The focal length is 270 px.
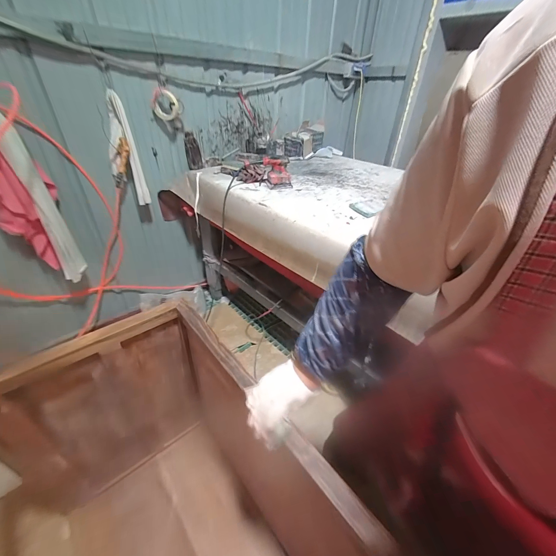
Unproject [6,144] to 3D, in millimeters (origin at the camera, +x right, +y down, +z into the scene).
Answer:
(-822, -404, 803)

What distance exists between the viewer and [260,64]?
53.93 inches

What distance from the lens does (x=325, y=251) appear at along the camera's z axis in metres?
0.849

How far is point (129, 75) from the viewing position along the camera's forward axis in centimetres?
100.2

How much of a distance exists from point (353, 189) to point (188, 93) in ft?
2.765

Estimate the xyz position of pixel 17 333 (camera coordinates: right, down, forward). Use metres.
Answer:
(-1.089, 0.230, 1.109)

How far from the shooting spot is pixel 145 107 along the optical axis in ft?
3.496

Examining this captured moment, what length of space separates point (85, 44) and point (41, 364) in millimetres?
982

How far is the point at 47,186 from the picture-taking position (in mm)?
963

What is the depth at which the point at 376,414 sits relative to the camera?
0.709m

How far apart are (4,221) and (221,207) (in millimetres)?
743

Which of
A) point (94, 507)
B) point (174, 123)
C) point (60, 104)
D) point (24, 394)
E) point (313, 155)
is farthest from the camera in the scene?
point (313, 155)

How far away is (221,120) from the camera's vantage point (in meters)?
1.367

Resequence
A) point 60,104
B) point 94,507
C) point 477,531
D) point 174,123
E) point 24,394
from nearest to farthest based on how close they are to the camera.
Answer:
point 477,531 → point 24,394 → point 94,507 → point 60,104 → point 174,123

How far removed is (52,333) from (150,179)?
84.8 centimetres

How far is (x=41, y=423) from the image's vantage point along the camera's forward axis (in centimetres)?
60.6

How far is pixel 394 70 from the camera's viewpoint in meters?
1.807

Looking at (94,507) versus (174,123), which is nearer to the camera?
(94,507)

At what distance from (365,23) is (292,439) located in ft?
7.971

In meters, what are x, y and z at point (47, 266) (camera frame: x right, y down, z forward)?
(-0.958, -0.047, 1.103)

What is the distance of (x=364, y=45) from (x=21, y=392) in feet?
8.152

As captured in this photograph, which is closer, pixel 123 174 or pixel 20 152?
pixel 20 152

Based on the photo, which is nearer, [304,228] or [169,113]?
[304,228]
